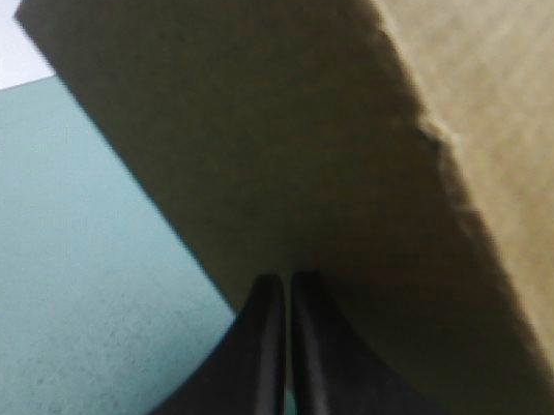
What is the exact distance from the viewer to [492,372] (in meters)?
0.10

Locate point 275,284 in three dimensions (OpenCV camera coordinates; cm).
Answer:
(0.0, 1.6, 10.9)

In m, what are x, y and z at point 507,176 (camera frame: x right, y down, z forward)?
(0.041, -0.006, 0.092)

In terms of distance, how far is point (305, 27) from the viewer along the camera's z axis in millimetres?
86

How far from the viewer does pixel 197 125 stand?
4.67 inches

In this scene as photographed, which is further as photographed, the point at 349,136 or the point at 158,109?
the point at 158,109

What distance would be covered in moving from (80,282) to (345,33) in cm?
40.0

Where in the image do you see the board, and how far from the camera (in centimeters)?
(297,139), 10.1 centimeters

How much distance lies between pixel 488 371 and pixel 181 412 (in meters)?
0.07

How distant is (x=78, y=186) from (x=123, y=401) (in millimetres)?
219

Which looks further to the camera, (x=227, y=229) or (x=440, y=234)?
(x=227, y=229)

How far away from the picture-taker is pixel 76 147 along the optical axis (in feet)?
1.76

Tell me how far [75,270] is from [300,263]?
14.28 inches

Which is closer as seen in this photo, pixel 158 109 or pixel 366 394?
pixel 366 394

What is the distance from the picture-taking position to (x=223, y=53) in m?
0.10

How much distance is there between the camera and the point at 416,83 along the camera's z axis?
0.268 feet

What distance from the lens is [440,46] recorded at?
0.09 m

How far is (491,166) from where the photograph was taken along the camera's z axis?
9.0 centimetres
